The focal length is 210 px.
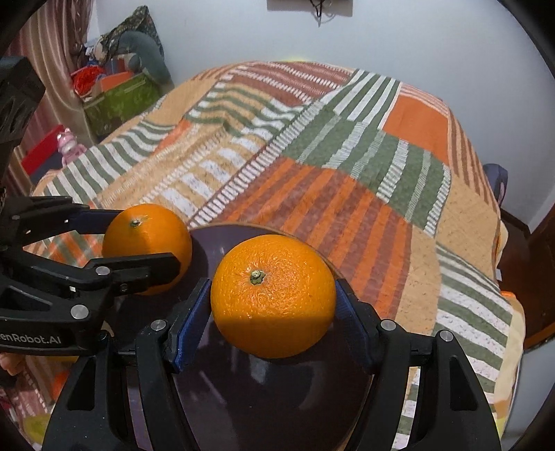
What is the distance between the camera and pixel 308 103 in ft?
0.852

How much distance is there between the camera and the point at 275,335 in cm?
8.3

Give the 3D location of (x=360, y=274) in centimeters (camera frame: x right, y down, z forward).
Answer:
(6.7, 3.3, 14.8)

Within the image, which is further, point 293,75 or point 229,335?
point 293,75

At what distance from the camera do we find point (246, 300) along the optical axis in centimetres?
8.8

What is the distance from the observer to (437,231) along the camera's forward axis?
0.185 meters

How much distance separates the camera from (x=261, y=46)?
2.642ft

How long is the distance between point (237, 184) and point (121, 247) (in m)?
0.132

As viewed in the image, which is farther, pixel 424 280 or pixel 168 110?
pixel 168 110

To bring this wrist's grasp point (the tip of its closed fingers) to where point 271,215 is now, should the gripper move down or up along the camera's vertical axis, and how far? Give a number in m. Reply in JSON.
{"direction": "up", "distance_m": 0.049}

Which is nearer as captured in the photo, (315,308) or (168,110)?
(315,308)

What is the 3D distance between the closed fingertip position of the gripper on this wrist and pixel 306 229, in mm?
70

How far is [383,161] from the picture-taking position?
8.09 inches

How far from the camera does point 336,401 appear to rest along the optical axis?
0.085 meters

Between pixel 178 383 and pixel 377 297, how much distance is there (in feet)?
0.491

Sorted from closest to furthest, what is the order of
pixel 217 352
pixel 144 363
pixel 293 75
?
pixel 144 363
pixel 217 352
pixel 293 75

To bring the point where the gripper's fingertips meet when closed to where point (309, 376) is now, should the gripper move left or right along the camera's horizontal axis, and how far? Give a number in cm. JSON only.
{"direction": "right", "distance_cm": 2.1}

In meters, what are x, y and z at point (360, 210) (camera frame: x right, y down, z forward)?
(0.085, -0.019, 0.192)

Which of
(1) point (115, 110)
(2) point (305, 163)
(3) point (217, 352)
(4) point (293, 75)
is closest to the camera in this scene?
(3) point (217, 352)

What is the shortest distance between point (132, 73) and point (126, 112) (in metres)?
0.286

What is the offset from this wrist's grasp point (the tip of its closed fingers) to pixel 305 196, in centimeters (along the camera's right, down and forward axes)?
(2.9, -6.6, 5.8)

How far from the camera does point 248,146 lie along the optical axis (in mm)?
221

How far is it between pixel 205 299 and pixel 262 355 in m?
0.039

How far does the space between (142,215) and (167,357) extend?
3.47 inches

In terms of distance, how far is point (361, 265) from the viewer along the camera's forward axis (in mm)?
154

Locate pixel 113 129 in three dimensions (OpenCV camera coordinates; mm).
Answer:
(-772, -494, 752)

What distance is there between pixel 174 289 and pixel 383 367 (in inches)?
5.46
